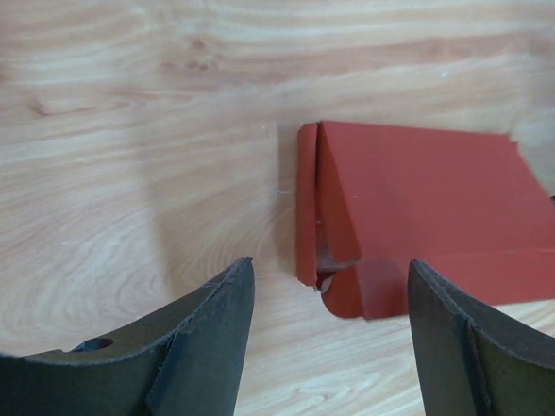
Of the two, the surface at (465, 166) and the surface at (493, 268), the farther is the surface at (465, 166).
The z-distance from the camera to the surface at (244, 344) is 13.4 cm.
The surface at (131, 70) appears at a camera distance of 20.6 cm.
Along the camera's viewing axis, the surface at (349, 231) is 16.7 cm out.
The scene depth at the surface at (214, 252) is 21.4 cm.
As the crow flies, the surface at (214, 252) to the surface at (536, 245) is 15.5 cm.
Looking through the camera, the surface at (536, 245) is about 17.1 cm away.
